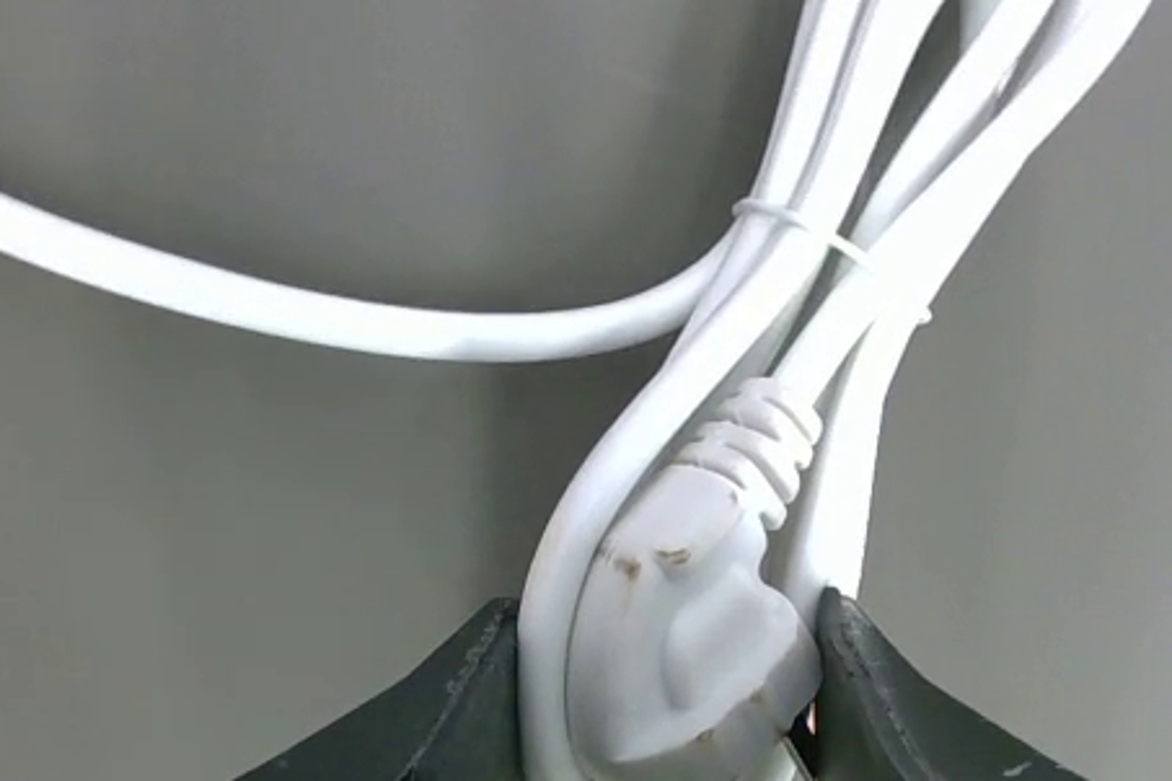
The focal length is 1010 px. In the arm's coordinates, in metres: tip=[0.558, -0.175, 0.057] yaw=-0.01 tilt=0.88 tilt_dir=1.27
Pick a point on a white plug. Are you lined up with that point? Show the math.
White plug: pixel (689, 611)
Where the gripper would land if lowered straight down: (669, 623)
Error right in the image ≈ -0.005 m
Error up in the image ≈ 0.005 m
Image right, in the arm's axes = (cos(yaw), sin(yaw)) = (cos(-0.01), sin(-0.01)) = (1.000, -0.010)
Image up, in the arm's axes = (-sin(yaw), cos(yaw)) = (0.010, 1.000)
Move = error right × image right + error up × image up = -0.005 × (1.000, -0.010) + 0.005 × (0.010, 1.000) = (-0.005, 0.005) m
Target = tip + move = (0.558, -0.175) + (-0.005, 0.005) = (0.553, -0.170) m
Length of the move = √((-0.005)² + 0.005²) = 0.007 m
Lined up (within 0.02 m)? 0.007 < 0.02, so yes
